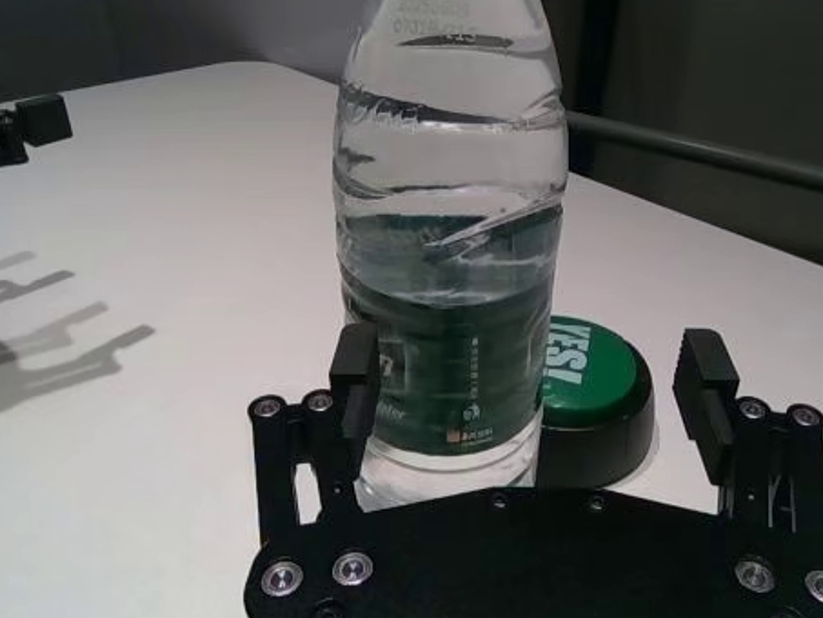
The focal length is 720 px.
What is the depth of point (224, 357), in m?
0.346
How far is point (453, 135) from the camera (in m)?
0.165
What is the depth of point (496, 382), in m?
0.196
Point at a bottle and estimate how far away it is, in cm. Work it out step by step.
Location: (453, 179)
Edge pixels: (333, 162), (567, 162)
Size in the image = 567 - 333 = 234 px
Physical size ≈ 6.0 cm
Distance from the camera = focal length * physical size / size in the image = 720 * 6.0 / 234 = 18.5 cm
